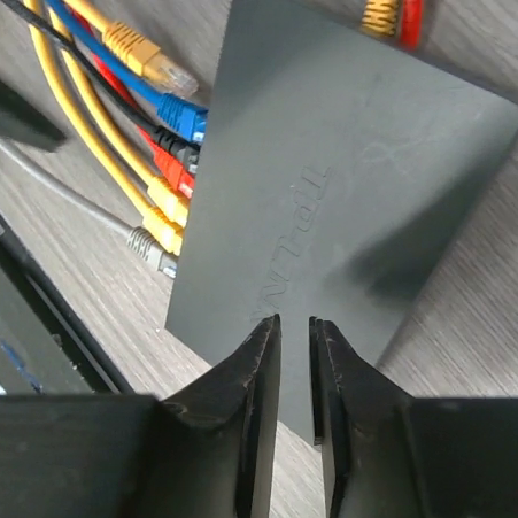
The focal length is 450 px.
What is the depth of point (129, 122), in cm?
22.9
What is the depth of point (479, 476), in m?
0.031
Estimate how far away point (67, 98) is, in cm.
23.7
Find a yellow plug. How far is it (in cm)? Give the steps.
Position in the image: (142, 56)
Edges: (108, 27), (188, 95)
Size in pixels = √((188 - 108)² + (95 - 27)²) = 105 px
Physical size ≈ 4.3 cm
Distance = focal length × physical size / size in pixels = 450 × 4.3 / 105 = 18.4 cm
